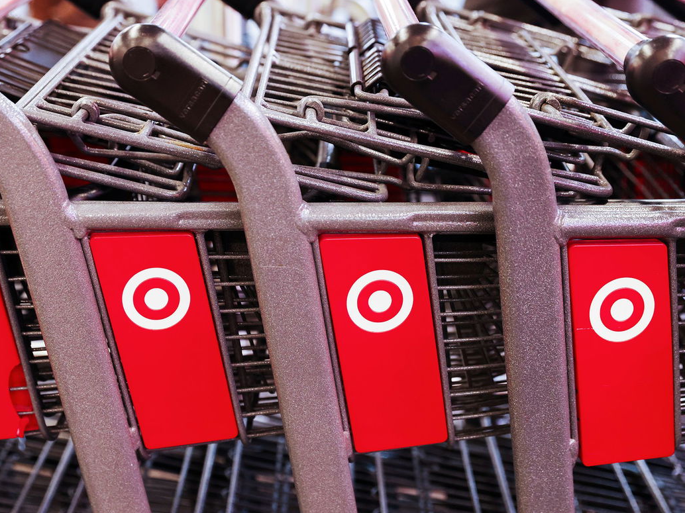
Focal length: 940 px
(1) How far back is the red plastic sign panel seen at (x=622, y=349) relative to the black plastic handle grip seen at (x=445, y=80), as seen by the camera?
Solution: ~12.0 centimetres
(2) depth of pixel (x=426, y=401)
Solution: ~86.7 centimetres
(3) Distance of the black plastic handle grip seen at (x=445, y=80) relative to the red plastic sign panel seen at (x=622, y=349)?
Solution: ~30.8 centimetres
